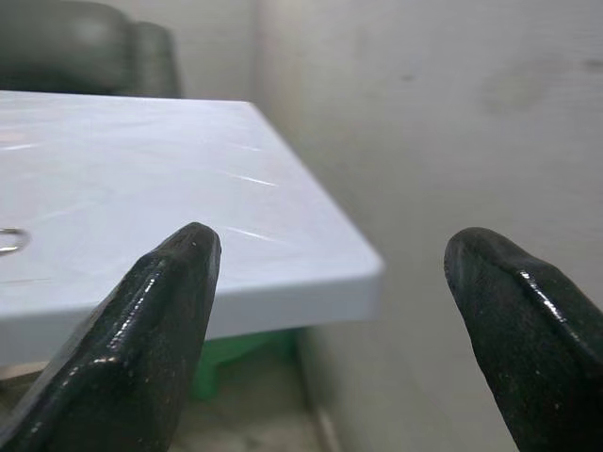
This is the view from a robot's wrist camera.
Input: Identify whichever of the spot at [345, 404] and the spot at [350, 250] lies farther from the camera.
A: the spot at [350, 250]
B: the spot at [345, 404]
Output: B
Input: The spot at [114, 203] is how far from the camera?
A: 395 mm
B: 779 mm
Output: A
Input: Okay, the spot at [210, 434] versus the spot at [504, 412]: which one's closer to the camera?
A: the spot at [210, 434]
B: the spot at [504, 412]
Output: B
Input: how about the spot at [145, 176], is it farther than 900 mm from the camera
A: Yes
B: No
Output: B
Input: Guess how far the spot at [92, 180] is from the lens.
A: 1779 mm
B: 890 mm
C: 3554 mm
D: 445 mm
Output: D
